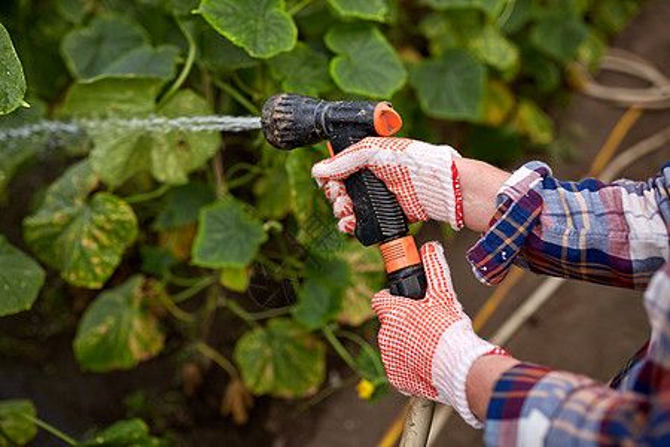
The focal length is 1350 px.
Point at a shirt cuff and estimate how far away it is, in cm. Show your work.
Pixel: (509, 224)
Edge pixels: (481, 280), (538, 161)
Apparent size = √((538 - 481)² + (280 - 161)²) = 132 px
True size ≈ 11.9 cm
Distance = focal length × true size / apparent size = 1350 × 11.9 / 132 = 121.7 cm
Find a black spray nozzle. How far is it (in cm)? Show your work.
Pixel: (325, 121)
Edge pixels: (261, 119), (401, 121)
Apparent size = √((401 - 261)² + (121 - 119)²) = 140 px
True size ≈ 13.1 cm
Distance = focal length × true size / apparent size = 1350 × 13.1 / 140 = 126.3 cm
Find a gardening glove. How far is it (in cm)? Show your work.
Pixel: (431, 338)
Edge pixels: (422, 248), (474, 426)
Apparent size = √((474 - 422)² + (426 - 248)²) = 185 px
True size ≈ 16.5 cm
Distance = focal length × true size / apparent size = 1350 × 16.5 / 185 = 120.4 cm
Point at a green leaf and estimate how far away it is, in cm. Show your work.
Pixel: (155, 146)
Edge pixels: (93, 164), (216, 133)
Apparent size = √((216 - 93)² + (164 - 133)²) = 127 px
True size ≈ 15.9 cm
Distance = focal length × true size / apparent size = 1350 × 15.9 / 127 = 169.0 cm
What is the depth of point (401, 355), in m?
1.213
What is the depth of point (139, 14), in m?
1.855
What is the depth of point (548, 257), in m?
1.244
